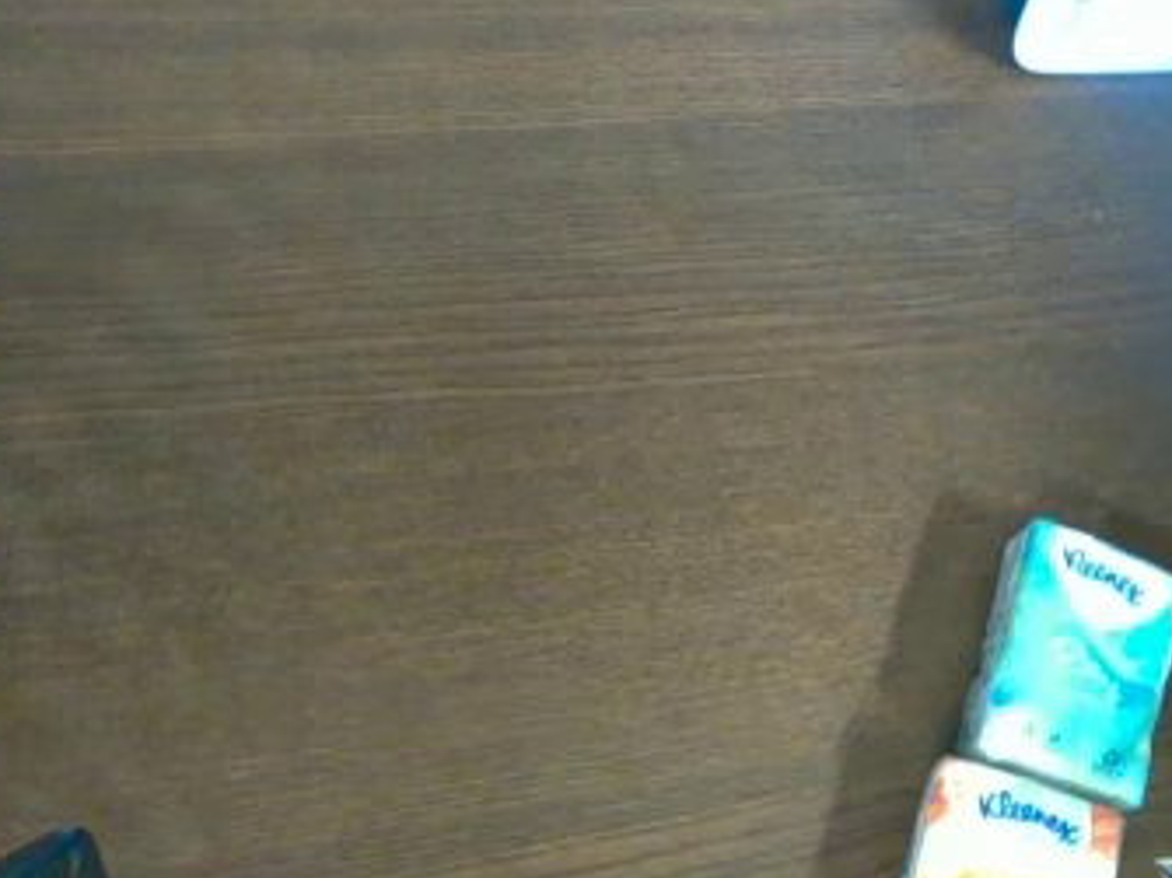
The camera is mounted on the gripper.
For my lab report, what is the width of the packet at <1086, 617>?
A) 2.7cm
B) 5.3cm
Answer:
B) 5.3cm
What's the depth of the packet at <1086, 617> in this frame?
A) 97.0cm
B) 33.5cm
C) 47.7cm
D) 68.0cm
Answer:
B) 33.5cm
